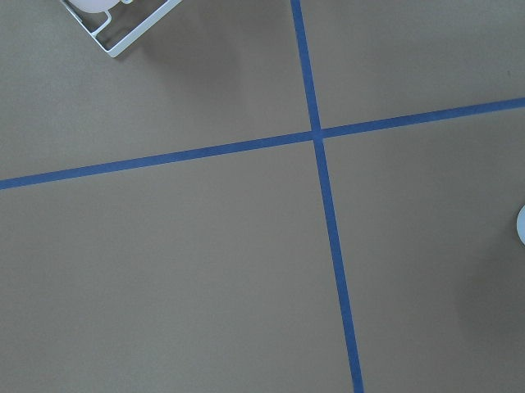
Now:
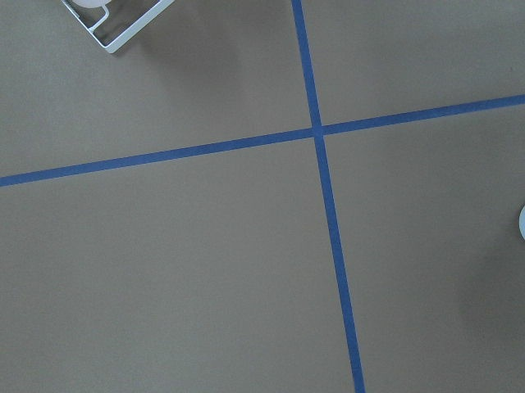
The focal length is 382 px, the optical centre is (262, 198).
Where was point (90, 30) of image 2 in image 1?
[93, 35]
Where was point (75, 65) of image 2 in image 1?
[77, 69]
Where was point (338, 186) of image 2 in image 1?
[337, 188]
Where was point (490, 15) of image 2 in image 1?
[487, 19]
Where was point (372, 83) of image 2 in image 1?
[371, 87]
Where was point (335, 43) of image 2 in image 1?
[334, 48]
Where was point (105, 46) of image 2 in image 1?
[107, 50]
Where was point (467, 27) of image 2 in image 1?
[464, 32]
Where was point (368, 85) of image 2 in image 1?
[367, 89]
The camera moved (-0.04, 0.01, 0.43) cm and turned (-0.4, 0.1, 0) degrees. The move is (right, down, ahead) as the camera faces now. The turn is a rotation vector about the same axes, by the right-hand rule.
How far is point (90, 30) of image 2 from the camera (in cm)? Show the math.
Same point in image 1: (93, 35)
Lens distortion: small
Corrected for the turn = (93, 35) rotated by (0.4, -0.1, 0) degrees = (92, 32)
Parallax in x = 92 - 90 = 2 px, too small to triangulate
Depth by eye ≈ 40.5 cm
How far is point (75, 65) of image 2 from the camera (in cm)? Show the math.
Same point in image 1: (77, 69)
Lens distortion: small
Corrected for the turn = (77, 69) rotated by (0.4, -0.1, 0) degrees = (76, 66)
Parallax in x = 76 - 75 = 1 px, too small to triangulate
Depth by eye ≈ 41.3 cm
